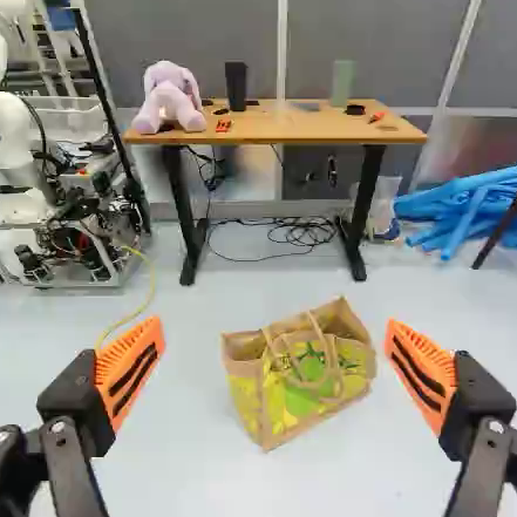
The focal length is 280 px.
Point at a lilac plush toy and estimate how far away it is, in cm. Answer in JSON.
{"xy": [170, 100], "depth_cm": 93.5}
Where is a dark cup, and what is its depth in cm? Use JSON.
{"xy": [236, 86], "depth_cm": 109.8}
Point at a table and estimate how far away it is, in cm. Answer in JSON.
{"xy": [293, 124], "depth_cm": 106.2}
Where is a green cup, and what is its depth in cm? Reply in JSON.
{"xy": [342, 83], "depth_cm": 123.0}
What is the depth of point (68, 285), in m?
1.32
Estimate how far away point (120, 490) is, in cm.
79.3
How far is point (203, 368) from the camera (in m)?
1.08
